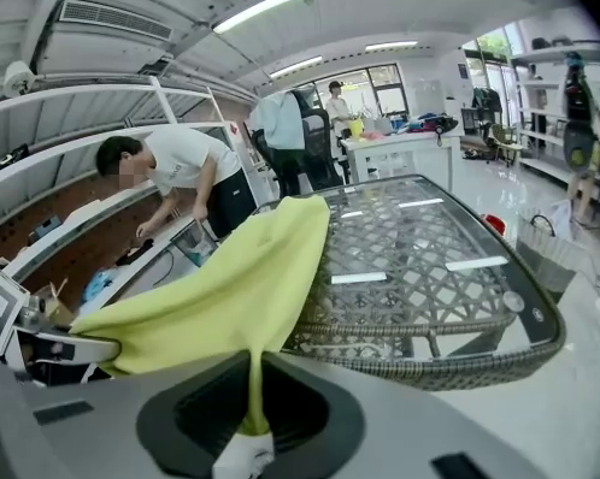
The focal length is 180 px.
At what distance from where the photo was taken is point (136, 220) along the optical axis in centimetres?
135.9

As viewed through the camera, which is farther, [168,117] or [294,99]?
[168,117]

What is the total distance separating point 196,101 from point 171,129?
1676 mm

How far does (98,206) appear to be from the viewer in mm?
620

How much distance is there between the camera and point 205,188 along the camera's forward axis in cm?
91.1

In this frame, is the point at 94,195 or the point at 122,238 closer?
the point at 94,195

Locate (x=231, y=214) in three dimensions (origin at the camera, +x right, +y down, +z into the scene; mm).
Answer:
(-422, -164, 1094)

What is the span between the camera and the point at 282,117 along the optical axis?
96.6 cm

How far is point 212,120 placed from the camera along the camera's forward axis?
2101 millimetres

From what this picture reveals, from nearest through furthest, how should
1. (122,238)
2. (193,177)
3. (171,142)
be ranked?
1. (171,142)
2. (193,177)
3. (122,238)

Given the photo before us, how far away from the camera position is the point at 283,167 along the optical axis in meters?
1.29

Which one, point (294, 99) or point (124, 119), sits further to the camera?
point (124, 119)

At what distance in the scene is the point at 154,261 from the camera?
1.46 metres

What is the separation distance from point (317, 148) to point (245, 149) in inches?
75.92

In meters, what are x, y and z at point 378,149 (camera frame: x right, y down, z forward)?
(0.380, -0.423, 0.834)

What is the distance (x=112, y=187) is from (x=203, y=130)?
1.29 m

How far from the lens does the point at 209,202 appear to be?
1.05 meters

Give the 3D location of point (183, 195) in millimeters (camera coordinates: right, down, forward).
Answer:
(-1410, -595, 1966)

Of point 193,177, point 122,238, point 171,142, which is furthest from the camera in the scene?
point 122,238

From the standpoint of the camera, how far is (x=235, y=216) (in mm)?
1106

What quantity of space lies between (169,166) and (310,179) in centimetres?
87.8

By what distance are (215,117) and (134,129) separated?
1.44 metres

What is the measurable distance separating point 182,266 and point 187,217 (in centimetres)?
49.9
